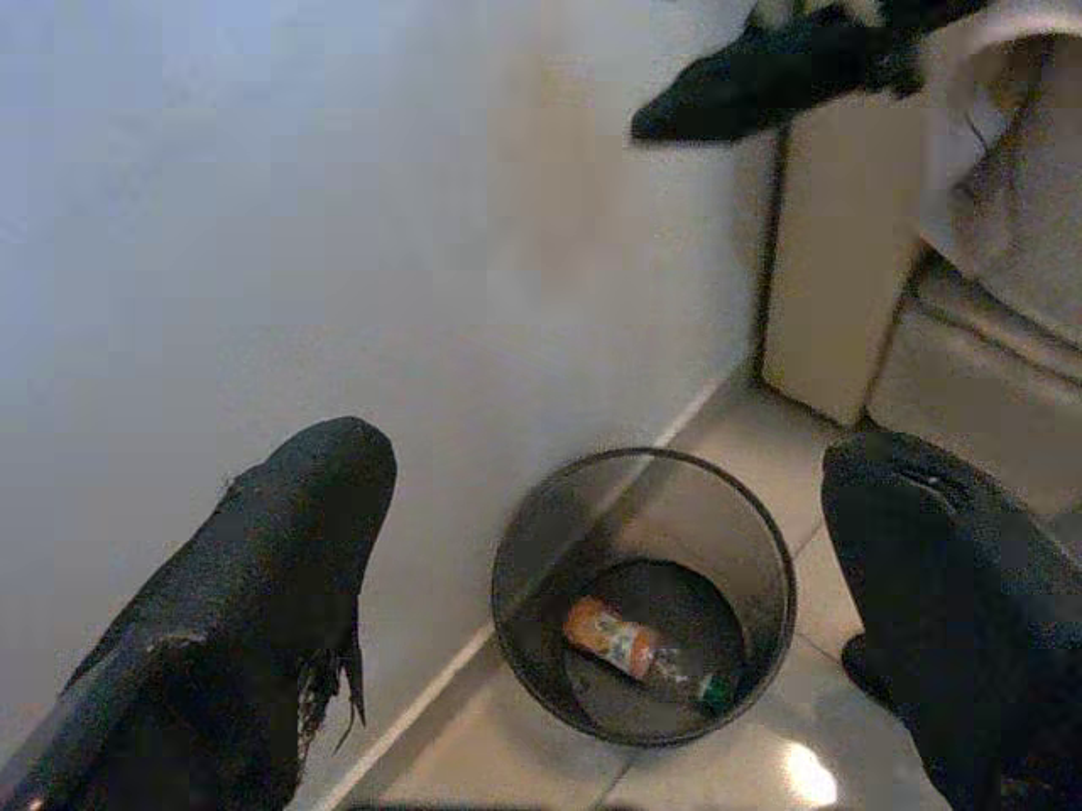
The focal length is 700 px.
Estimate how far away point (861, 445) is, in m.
0.096
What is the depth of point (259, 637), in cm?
6.5
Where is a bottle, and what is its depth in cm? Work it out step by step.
Location: (666, 668)
Opposite edges: (636, 680), (662, 637)
Size in the image = √((662 − 636)² + (680 − 637)²) = 50 px
Real size ≈ 5.6 cm
Depth = focal length × real size ÷ size in the image = 700 × 5.6 ÷ 50 = 78.4 cm
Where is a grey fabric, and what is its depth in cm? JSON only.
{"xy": [949, 296], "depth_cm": 66.5}
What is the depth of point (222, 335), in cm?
32.3
